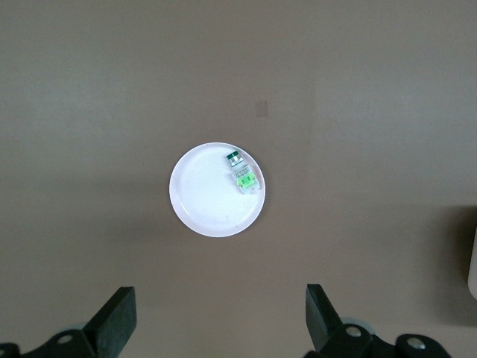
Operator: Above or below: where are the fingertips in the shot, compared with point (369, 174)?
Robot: below
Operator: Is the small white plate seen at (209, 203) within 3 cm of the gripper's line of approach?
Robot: no
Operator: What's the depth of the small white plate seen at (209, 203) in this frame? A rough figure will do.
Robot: ~58 cm
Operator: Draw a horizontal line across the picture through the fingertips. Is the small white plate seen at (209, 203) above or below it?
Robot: above
